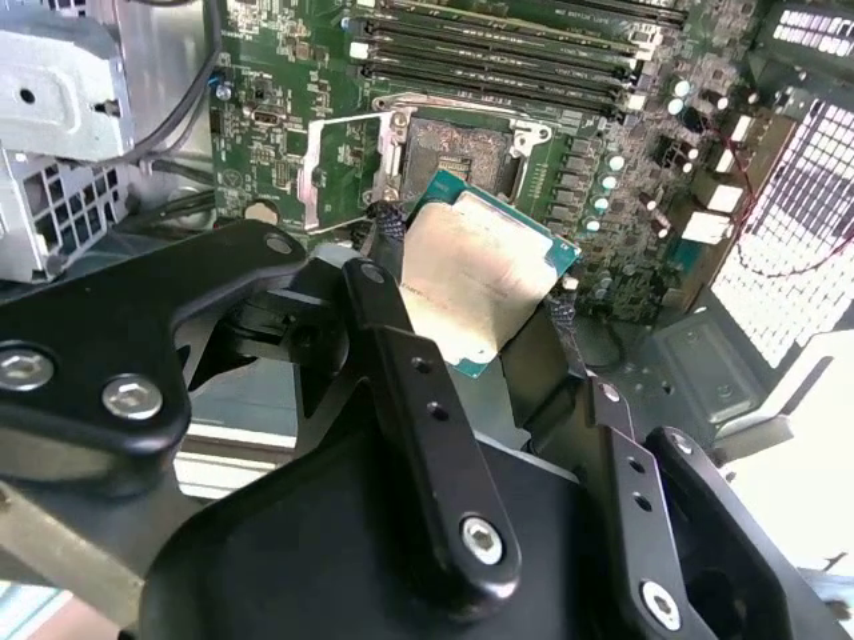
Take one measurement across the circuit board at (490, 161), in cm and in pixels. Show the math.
Actual size: about 29.1 cm
Edges: (214, 161), (705, 161)
Apparent size = 705 - 214 = 491 px
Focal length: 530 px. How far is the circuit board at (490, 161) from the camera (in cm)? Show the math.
Depth = focal length * actual size / apparent size = 530 * 29.1 / 491 = 31.4 cm
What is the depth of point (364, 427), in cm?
7.9
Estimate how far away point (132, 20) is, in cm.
28.6
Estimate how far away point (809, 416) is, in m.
0.24
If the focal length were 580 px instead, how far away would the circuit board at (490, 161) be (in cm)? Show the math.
Depth = focal length * actual size / apparent size = 580 * 29.1 / 491 = 34.4 cm
